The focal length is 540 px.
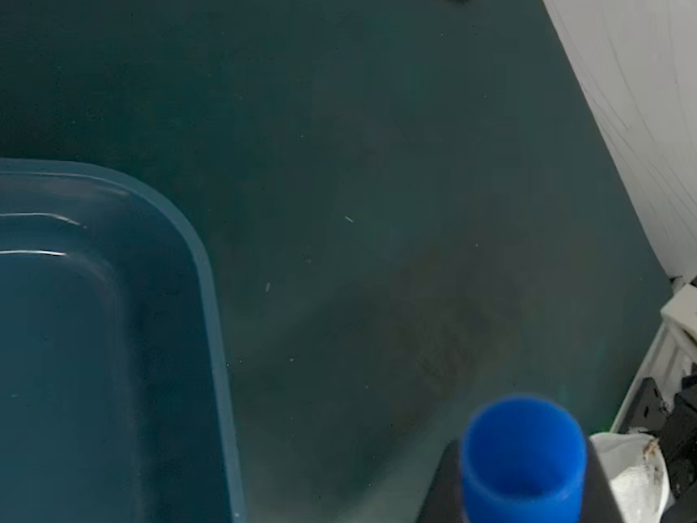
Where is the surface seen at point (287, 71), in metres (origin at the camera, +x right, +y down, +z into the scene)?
(-0.040, -0.122, 0.387)

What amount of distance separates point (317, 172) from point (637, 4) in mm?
482

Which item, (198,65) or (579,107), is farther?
(579,107)

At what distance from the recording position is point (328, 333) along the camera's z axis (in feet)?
1.195

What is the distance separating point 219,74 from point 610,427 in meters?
0.451

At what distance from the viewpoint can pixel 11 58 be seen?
0.989 feet

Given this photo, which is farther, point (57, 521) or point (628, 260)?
point (628, 260)

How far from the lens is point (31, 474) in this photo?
10.88 inches

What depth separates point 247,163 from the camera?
1.173 feet

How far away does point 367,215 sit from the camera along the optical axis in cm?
40.0

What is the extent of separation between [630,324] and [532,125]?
241mm

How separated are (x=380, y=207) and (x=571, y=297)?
0.778ft

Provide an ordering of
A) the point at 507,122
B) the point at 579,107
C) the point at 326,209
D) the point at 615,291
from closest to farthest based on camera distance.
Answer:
the point at 326,209
the point at 507,122
the point at 615,291
the point at 579,107

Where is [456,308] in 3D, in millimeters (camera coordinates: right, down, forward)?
(85, 35, 430)

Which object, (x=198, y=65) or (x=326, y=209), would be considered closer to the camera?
(x=198, y=65)

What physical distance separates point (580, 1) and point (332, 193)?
47.4 cm

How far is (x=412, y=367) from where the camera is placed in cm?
39.4

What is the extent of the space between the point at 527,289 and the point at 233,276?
263mm

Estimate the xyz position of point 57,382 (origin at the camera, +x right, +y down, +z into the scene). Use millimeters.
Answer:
(-115, 44, 285)

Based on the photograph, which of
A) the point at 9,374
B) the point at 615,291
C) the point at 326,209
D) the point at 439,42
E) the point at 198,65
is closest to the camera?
the point at 9,374

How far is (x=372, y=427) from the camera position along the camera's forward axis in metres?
0.368

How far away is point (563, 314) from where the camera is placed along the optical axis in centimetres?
50.7

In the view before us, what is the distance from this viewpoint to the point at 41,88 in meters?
0.305
